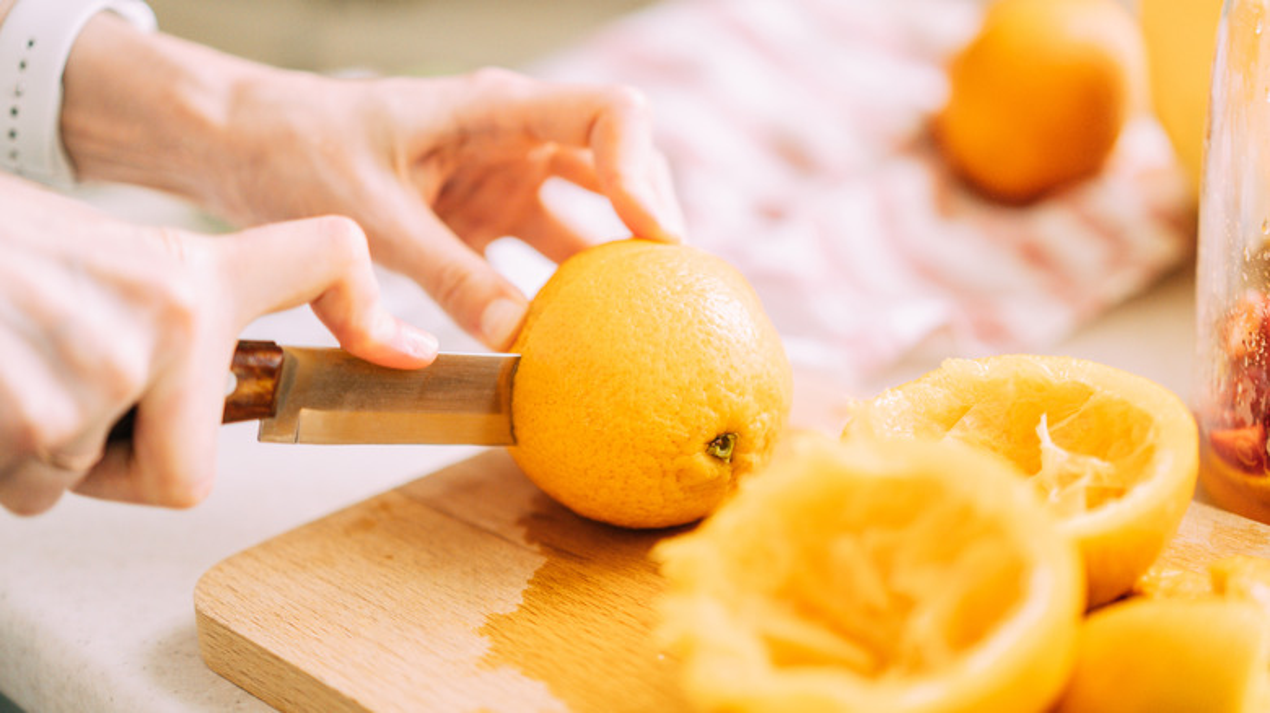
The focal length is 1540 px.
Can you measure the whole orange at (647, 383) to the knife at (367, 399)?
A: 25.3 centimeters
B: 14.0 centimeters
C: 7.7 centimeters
C: 7.7 centimeters
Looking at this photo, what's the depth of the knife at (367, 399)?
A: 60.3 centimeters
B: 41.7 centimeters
B: 41.7 centimeters
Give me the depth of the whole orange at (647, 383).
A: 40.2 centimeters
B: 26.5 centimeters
A: 40.2 centimeters
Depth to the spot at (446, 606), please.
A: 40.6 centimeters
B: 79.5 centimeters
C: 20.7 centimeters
A: 40.6 centimeters
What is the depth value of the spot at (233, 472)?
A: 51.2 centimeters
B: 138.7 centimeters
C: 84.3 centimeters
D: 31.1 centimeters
A: 51.2 centimeters
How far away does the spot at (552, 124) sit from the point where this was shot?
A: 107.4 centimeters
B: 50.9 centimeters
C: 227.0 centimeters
B: 50.9 centimeters
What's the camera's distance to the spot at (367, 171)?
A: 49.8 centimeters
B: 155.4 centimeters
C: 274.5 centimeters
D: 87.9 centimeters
A: 49.8 centimeters
